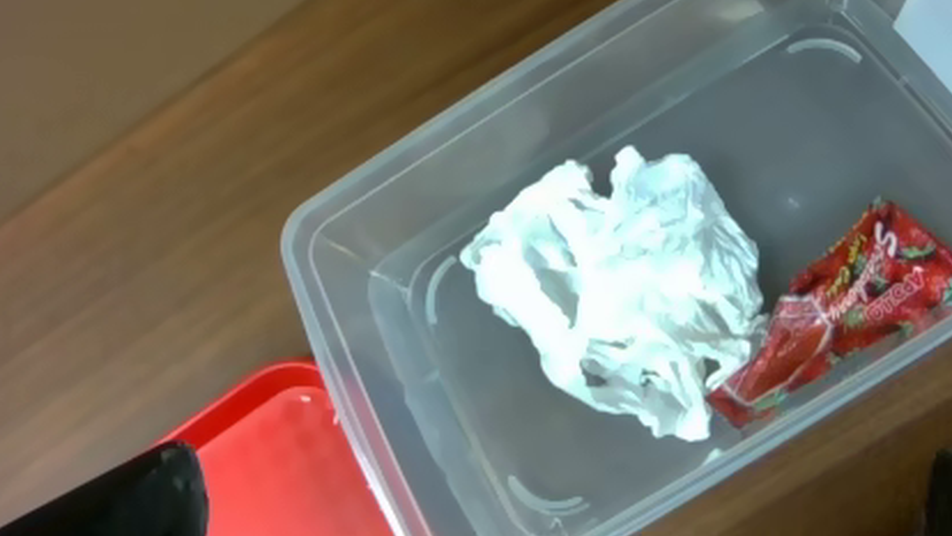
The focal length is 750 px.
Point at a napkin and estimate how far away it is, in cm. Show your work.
Position in the image: (615, 293)
Edge pixels: (543, 175), (716, 384)
Size in pixels = √((716 - 543)² + (384 - 175)²) = 271 px
Real size ≈ 13.4 cm
Distance = focal length × real size / size in pixels = 750 × 13.4 / 271 = 37.1 cm
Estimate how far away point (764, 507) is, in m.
0.350
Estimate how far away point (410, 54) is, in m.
0.470
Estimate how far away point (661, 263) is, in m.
0.361
